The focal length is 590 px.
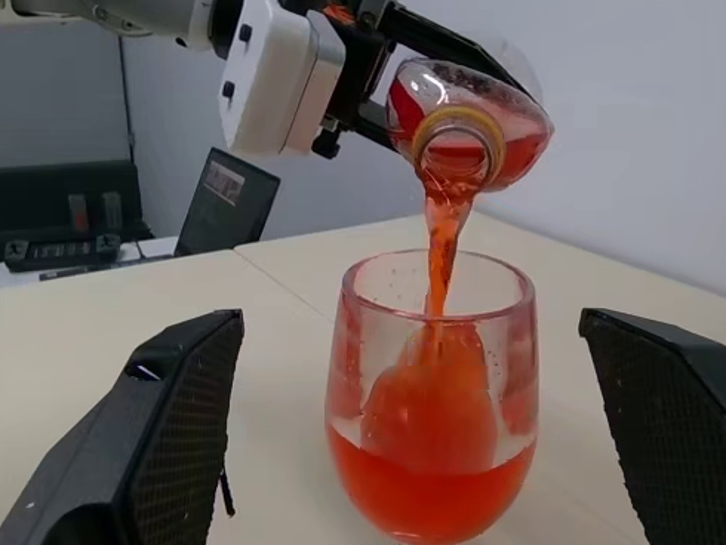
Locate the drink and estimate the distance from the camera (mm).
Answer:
(434, 458), 177 mm

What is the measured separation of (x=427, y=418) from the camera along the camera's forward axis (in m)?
0.176

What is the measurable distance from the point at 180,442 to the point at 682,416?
63 millimetres

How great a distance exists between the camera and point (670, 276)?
693 millimetres

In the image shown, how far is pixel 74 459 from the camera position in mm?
60

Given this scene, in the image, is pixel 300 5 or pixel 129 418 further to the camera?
pixel 300 5

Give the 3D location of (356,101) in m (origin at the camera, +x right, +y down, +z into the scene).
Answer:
(-0.002, -0.068, 0.230)

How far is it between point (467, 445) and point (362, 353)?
4.3 cm

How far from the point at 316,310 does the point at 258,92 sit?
414 mm

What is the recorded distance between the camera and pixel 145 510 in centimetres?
6.0

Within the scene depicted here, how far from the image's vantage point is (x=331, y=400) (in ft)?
0.644

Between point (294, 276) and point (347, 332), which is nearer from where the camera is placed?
point (347, 332)

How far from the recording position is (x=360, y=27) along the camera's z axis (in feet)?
0.726

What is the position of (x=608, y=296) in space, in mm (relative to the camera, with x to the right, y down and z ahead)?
(268, 27, 634)

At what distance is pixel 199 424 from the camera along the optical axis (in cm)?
7.8

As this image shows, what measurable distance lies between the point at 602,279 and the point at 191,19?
22.69 inches

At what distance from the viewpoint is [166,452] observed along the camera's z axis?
6.6 cm

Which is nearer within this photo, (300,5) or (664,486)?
(664,486)
